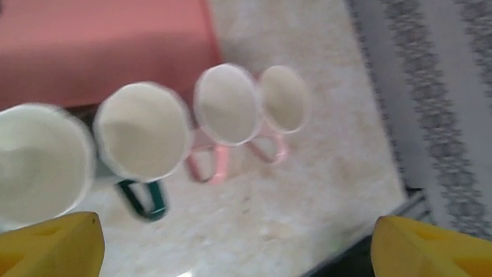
If a person described the mug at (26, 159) as being to the left of the thick handle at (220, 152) here, did they make an error?
Answer:
no
Suppose the robot wants the mug dead centre in its view. Should it rotate the camera left or right?
Answer:
left
